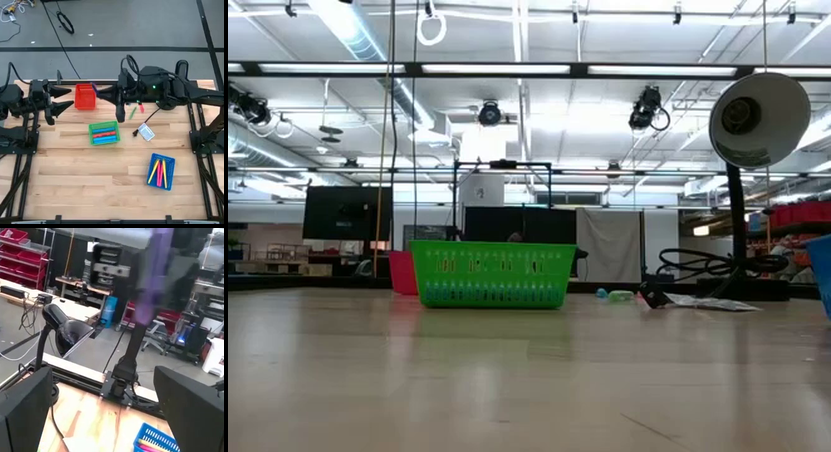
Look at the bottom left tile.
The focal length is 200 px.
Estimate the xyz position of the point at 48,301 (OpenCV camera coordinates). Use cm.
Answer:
(-66.3, -40.1, 204.3)

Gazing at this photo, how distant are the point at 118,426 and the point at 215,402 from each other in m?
0.650

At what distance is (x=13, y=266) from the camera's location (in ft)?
14.580

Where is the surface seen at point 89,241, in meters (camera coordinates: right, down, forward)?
(-0.503, -2.189, 4.470)

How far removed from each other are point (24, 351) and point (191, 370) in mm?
2800

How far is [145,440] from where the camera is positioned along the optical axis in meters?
0.608

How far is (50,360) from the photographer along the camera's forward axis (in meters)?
0.905

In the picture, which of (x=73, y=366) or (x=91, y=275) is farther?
(x=73, y=366)

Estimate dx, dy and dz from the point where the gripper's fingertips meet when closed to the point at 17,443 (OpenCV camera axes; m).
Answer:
(-0.027, 0.013, -0.048)

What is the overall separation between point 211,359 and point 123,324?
1759 millimetres

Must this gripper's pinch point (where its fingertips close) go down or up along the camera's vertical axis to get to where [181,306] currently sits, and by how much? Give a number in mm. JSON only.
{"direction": "up", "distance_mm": 59}

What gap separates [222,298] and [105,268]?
14.0cm

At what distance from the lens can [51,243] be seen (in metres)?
4.477

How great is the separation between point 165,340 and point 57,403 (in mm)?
3584

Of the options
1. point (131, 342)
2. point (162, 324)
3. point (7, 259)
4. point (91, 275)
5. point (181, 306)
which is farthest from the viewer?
point (7, 259)

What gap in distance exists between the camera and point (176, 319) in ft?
12.968

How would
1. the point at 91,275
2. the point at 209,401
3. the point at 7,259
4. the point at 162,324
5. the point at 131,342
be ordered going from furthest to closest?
the point at 7,259, the point at 162,324, the point at 131,342, the point at 91,275, the point at 209,401

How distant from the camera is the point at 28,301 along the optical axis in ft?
6.494

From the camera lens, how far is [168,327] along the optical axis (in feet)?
13.107

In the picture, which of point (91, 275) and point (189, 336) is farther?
point (189, 336)

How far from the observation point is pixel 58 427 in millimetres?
579

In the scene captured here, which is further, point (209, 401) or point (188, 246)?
point (188, 246)

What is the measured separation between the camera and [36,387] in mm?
77

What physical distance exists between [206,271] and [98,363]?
107.55 inches

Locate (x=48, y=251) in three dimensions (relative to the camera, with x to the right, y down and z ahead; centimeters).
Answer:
(-148.4, -206.1, 452.5)

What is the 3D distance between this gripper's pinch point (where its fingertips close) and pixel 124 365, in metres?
0.643

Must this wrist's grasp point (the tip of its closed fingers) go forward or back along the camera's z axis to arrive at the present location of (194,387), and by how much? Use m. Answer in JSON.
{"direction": "back", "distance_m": 0.026}
